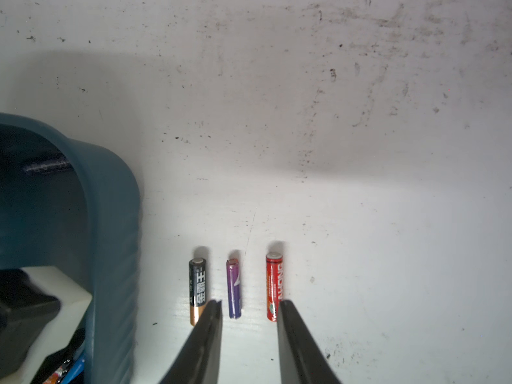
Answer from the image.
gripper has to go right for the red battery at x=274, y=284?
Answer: Yes.
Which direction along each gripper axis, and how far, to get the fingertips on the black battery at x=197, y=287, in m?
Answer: Left: 0.038 metres, then down: 0.053 metres, then forward: 0.058 metres.
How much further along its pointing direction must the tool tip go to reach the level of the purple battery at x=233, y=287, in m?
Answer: 0.060 metres.
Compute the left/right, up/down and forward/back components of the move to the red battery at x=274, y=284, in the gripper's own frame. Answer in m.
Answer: Right: 0.021 metres, then down: 0.048 metres, then forward: 0.057 metres.
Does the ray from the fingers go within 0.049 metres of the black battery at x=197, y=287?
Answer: No.
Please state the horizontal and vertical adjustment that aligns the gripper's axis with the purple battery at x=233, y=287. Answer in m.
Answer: Left: 0.010 metres, then down: 0.055 metres.
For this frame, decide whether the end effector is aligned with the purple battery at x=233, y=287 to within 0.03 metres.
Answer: No.
